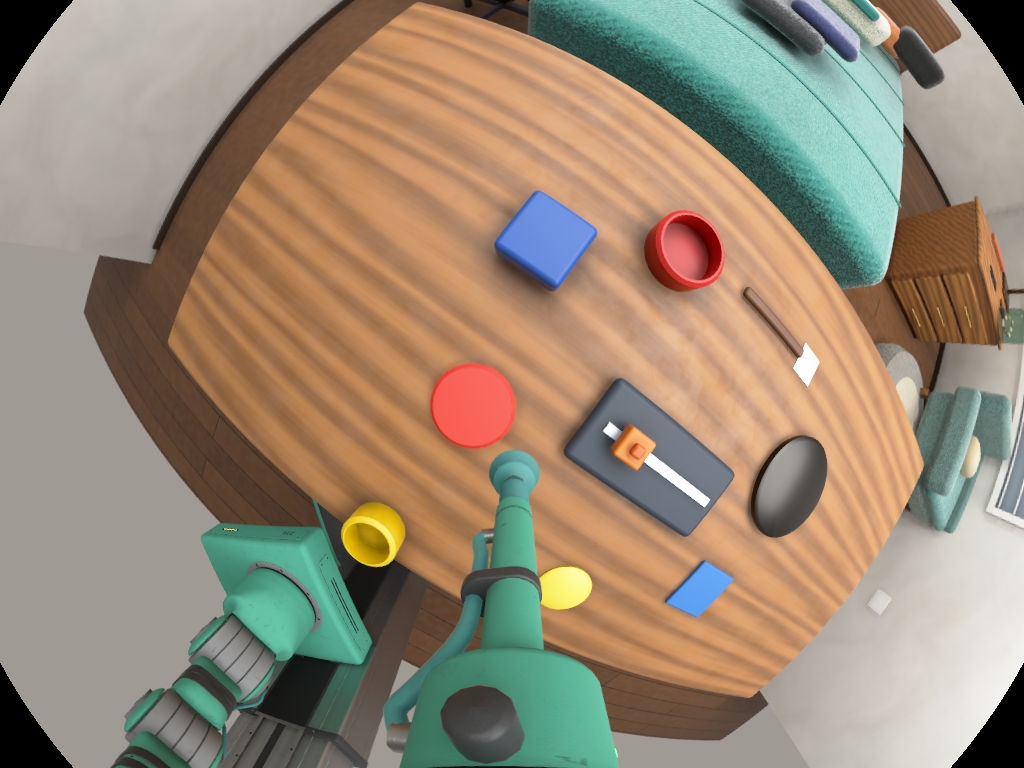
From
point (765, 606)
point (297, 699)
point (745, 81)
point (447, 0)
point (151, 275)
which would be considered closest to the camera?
point (297, 699)

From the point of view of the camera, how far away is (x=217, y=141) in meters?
1.071

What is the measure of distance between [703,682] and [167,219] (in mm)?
2824

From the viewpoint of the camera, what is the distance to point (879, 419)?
430mm

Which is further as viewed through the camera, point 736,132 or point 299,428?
point 736,132

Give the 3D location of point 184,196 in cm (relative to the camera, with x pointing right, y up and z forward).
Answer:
(-177.1, 101.4, 110.7)

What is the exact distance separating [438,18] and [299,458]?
0.766 metres

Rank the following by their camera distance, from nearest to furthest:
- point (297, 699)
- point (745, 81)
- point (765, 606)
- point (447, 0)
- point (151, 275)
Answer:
point (297, 699) → point (765, 606) → point (745, 81) → point (447, 0) → point (151, 275)

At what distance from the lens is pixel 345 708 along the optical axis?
37.4 centimetres

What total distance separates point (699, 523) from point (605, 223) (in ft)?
1.464

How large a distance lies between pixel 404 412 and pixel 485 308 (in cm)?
16.5

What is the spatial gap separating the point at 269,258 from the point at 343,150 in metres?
0.192

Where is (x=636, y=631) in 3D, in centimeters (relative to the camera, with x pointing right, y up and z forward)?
(21.3, -42.3, 47.1)

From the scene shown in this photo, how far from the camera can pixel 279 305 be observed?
41.6cm

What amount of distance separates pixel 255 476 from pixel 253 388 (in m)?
1.212

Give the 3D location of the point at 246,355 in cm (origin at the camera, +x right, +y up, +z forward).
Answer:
(-40.1, 4.3, 42.4)

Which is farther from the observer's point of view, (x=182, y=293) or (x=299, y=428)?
(x=182, y=293)

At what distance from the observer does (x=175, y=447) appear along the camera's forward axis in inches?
49.55

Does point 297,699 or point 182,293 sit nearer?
point 297,699

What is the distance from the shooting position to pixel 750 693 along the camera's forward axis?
0.511 meters

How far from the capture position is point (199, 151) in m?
1.024

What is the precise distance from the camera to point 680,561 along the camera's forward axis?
17.90 inches

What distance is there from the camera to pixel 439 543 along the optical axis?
17.76 inches
